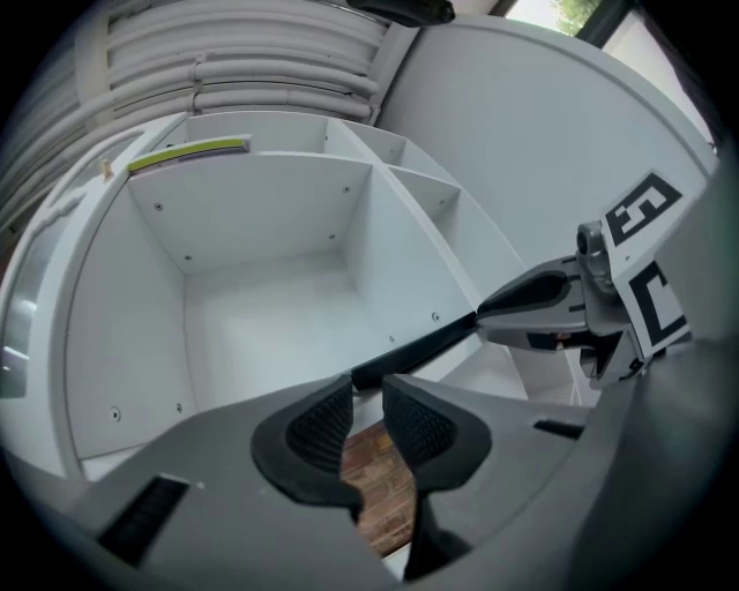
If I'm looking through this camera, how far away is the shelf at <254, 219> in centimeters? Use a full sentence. In camera coordinates, the shelf at <254, 219> has a depth of 26.4 centimeters.
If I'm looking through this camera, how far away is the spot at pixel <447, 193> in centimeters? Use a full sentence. In camera coordinates, the spot at pixel <447, 193> has a depth of 40.6 centimeters.
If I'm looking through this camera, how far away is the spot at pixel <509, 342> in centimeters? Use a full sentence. In camera coordinates, the spot at pixel <509, 342> has a depth of 12.3 centimeters.
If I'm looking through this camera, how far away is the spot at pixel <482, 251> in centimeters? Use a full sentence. In camera coordinates, the spot at pixel <482, 251> has a depth of 40.6 centimeters.
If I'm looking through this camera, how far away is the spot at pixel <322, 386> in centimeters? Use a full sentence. In camera coordinates, the spot at pixel <322, 386> has a depth of 9.1 centimeters.
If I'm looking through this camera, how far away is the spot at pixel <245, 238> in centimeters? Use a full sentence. In camera coordinates, the spot at pixel <245, 238> has a depth of 28.7 centimeters.
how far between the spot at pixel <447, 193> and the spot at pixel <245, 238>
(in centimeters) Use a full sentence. As the crow flies, the spot at pixel <447, 193> to the spot at pixel <245, 238> is 49.1 centimeters.
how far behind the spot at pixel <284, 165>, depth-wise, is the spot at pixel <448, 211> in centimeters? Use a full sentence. The depth of the spot at pixel <448, 211> minus the depth of the spot at pixel <284, 165> comes out to 25.3 centimeters.
